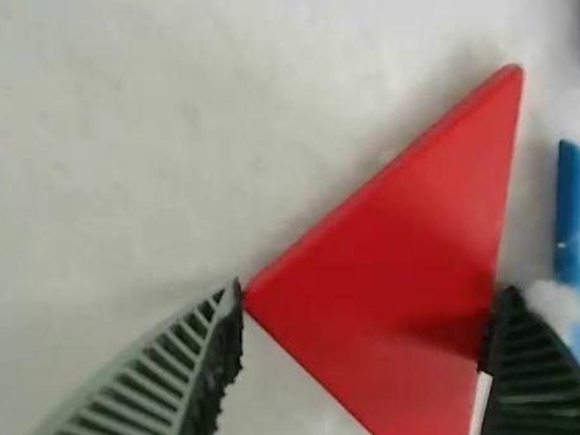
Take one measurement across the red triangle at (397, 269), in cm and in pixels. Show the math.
Actual size ≈ 4.1 cm
Endpoints: (288, 250), (493, 286)
Apparent size = sqrt((493 - 288)^2 + (286 - 250)^2) = 208 px
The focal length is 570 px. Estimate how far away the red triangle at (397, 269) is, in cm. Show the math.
Distance from the camera = focal length * actual size / apparent size = 570 * 4.1 / 208 = 11.2 cm
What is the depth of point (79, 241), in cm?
12.1
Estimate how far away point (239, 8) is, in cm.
10.5
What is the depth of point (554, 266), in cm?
11.5
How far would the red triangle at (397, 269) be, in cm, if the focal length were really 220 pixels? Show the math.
Distance from the camera = focal length * actual size / apparent size = 220 * 4.1 / 208 = 4.3 cm
